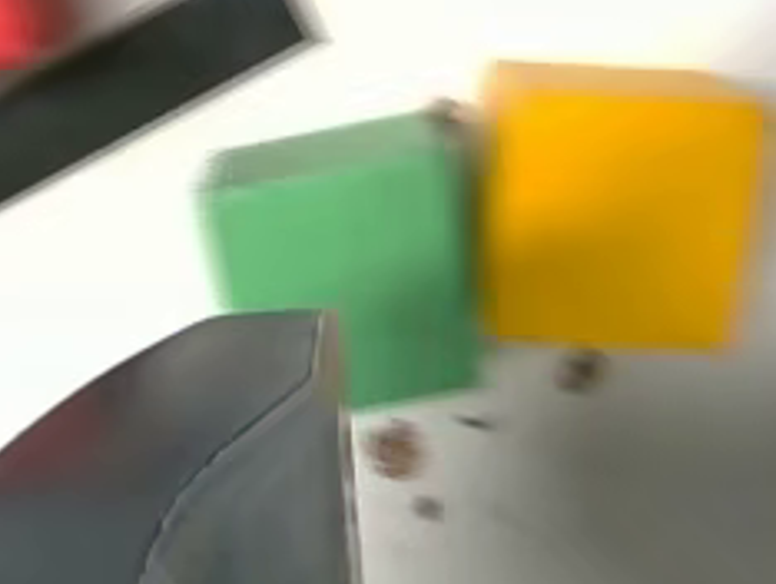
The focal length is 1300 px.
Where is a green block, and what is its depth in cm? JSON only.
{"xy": [349, 217], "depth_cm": 20.6}
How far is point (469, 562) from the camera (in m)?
0.27
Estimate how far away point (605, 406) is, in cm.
25.6
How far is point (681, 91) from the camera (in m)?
0.20
